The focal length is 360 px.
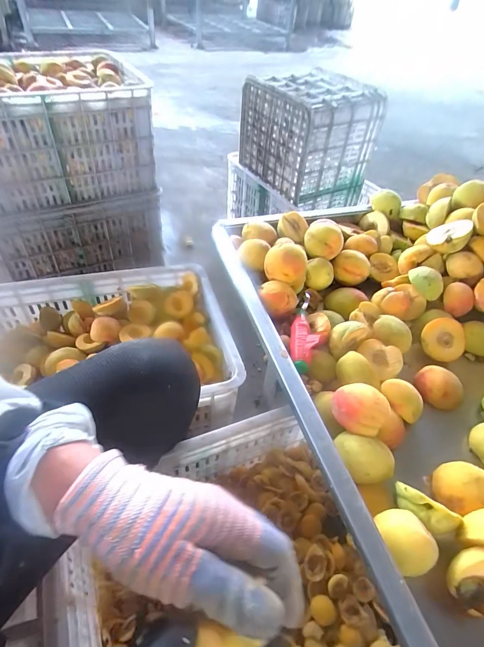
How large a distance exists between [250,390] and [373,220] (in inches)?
20.45

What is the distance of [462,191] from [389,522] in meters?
0.588

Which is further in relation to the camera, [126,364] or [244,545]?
[126,364]

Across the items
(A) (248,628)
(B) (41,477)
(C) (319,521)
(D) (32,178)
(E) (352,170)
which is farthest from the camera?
(E) (352,170)

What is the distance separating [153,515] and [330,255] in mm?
508

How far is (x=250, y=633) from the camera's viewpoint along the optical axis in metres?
0.183

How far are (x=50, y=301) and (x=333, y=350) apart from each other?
2.107ft

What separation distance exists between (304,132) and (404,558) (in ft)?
3.332

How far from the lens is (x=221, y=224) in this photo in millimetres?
651

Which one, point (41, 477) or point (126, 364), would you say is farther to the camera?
point (126, 364)

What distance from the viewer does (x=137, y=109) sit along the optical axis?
956 millimetres

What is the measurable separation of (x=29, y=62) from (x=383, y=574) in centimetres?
141.2

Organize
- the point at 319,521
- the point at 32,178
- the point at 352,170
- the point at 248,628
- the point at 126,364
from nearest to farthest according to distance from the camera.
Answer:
the point at 248,628, the point at 126,364, the point at 319,521, the point at 32,178, the point at 352,170

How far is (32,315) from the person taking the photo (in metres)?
0.818

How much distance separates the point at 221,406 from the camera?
0.689m

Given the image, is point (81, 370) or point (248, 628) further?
point (81, 370)

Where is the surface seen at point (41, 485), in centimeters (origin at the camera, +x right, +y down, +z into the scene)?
(-11.8, 9.5, 21.2)

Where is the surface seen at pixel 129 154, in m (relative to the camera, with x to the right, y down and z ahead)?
(-0.318, -0.477, 1.027)

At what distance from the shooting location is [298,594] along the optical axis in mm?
217

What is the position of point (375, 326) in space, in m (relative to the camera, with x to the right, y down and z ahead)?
(0.193, 0.004, 0.525)

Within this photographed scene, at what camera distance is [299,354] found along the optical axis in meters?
0.454

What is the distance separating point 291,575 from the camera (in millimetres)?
218

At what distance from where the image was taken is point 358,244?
65.0 centimetres
